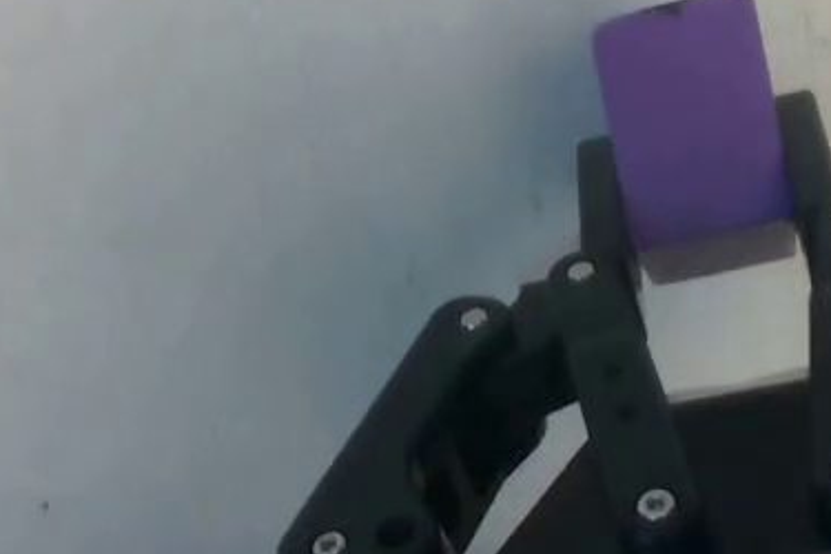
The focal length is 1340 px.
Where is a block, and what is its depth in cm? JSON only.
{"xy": [694, 109], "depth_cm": 20.5}
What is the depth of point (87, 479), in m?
0.369
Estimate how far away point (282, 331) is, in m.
0.336
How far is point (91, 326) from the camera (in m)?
0.336
